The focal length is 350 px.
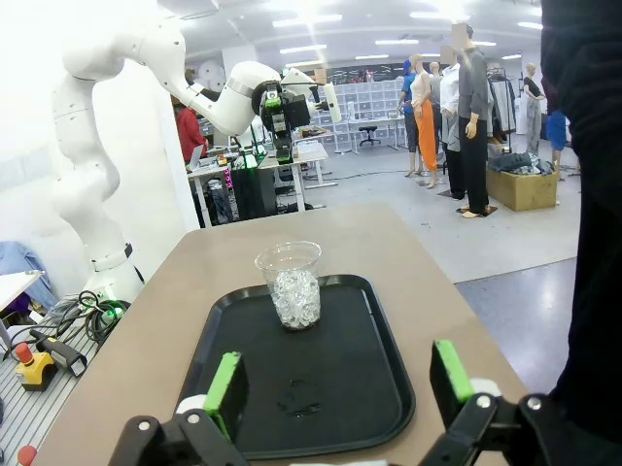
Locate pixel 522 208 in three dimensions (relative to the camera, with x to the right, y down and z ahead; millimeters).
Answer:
(2294, -381, 3231)

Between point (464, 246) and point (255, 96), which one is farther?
point (464, 246)

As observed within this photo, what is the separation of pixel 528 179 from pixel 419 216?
1256mm

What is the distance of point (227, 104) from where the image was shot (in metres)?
0.735

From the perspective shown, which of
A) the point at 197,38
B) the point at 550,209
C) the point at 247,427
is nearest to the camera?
the point at 247,427

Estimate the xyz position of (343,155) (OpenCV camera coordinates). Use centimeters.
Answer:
(67.3, -151.6, 590.6)

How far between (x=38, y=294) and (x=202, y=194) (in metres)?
1.738

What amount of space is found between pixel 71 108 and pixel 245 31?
5102mm

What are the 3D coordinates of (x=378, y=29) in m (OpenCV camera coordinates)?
(1.247, -3.603, 5.101)

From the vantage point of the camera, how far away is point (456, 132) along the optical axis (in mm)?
3508

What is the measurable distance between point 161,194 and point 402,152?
4.825m

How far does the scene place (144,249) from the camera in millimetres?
1977

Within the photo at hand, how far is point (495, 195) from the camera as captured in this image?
11.866 ft

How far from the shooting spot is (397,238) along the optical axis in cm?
69.1

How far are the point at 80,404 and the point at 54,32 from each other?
7.203ft

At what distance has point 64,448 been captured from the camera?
0.997 ft

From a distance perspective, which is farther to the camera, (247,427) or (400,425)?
(247,427)

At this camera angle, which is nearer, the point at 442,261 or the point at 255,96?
the point at 255,96

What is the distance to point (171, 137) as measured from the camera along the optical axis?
1.870m

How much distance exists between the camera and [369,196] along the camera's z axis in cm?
437.7

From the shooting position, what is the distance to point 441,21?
4.843 m

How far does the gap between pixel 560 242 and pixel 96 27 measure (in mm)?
3256

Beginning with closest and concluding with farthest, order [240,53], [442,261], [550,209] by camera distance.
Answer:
1. [442,261]
2. [550,209]
3. [240,53]
